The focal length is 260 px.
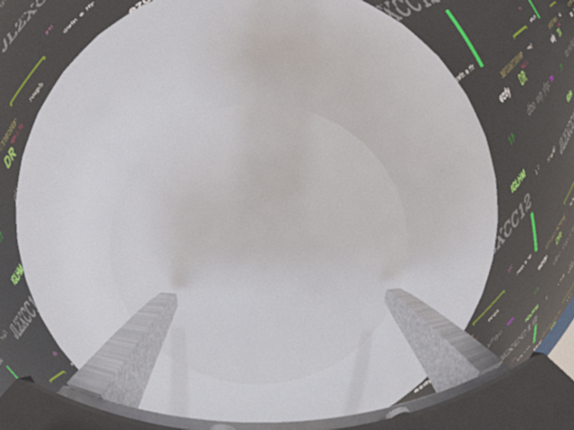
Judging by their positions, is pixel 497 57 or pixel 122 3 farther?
pixel 497 57

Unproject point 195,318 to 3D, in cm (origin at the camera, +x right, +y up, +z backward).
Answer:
(-4.4, -5.1, -11.5)

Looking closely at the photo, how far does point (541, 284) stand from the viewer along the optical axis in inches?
6.28

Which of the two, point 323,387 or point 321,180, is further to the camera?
point 323,387

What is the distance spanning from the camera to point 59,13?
0.07 meters

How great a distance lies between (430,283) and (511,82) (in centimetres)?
14.9

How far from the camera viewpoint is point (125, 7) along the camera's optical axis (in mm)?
81

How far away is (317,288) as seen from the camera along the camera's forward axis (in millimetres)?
119

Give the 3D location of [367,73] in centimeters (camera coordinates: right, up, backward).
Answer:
(3.5, 5.9, -9.4)

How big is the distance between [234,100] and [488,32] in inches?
6.97

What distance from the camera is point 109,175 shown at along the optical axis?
9.3cm

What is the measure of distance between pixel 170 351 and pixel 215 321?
0.04 metres

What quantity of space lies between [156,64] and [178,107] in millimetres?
21

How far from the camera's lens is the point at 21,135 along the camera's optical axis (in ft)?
0.28

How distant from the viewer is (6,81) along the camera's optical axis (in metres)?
0.07

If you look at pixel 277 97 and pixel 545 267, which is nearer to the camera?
pixel 277 97

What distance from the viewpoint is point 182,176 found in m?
0.10
